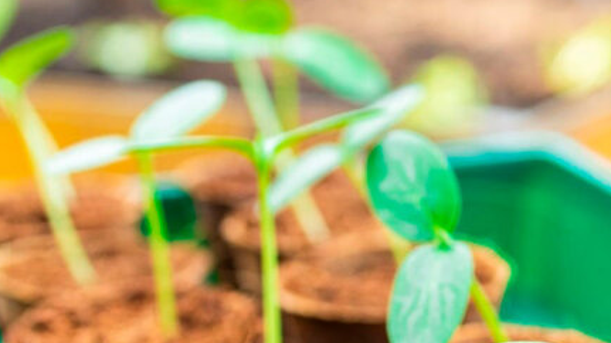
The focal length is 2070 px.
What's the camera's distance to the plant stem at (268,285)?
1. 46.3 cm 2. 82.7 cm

1.

